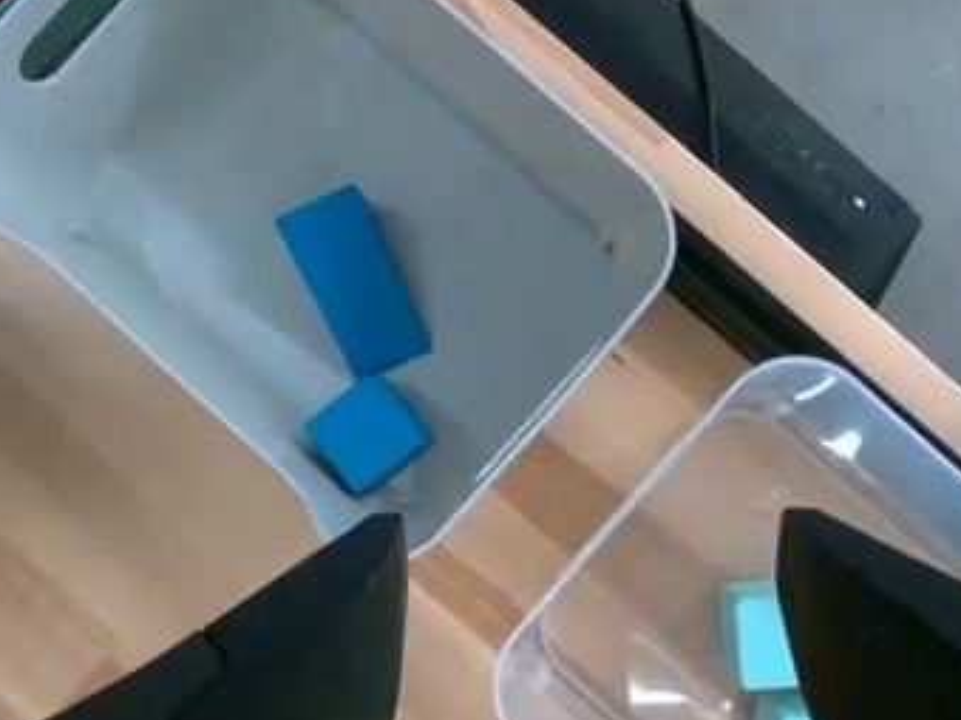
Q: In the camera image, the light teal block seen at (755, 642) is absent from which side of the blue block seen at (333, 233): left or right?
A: left
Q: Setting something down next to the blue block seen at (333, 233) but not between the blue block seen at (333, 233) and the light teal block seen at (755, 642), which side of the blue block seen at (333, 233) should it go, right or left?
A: left
